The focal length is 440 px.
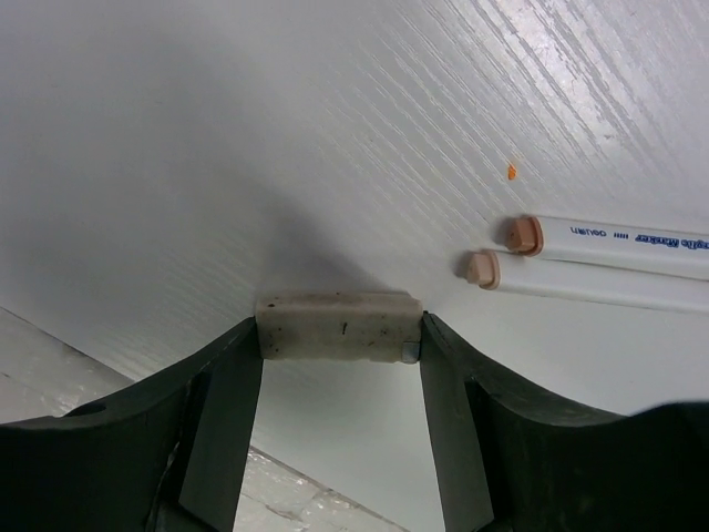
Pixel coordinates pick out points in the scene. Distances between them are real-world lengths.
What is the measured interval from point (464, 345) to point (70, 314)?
0.416 feet

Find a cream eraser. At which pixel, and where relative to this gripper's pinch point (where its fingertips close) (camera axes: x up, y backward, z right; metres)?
(340,325), offset (0.001, 0.010, 0.000)

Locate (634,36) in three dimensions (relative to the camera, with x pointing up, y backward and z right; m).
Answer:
(0.066, -0.122, 0.078)

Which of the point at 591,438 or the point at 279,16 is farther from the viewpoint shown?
the point at 279,16

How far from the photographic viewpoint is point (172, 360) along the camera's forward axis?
0.15 m

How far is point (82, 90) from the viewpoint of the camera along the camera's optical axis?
0.380ft

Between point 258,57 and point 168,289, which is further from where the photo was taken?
point 168,289

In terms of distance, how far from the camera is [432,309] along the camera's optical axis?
0.512 feet

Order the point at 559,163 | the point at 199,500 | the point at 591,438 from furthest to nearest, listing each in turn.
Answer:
1. the point at 559,163
2. the point at 199,500
3. the point at 591,438

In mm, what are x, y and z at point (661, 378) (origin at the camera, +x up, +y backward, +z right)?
(-46, -181, 127)

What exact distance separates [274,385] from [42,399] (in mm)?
82

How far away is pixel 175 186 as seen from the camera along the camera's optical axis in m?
0.13

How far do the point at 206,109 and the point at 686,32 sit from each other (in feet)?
0.45

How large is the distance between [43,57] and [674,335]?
0.752 feet

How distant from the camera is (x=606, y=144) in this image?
0.14 metres

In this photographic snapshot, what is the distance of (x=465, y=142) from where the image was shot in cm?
13.1

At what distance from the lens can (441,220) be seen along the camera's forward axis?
14.1cm

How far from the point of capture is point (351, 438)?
17.9 centimetres
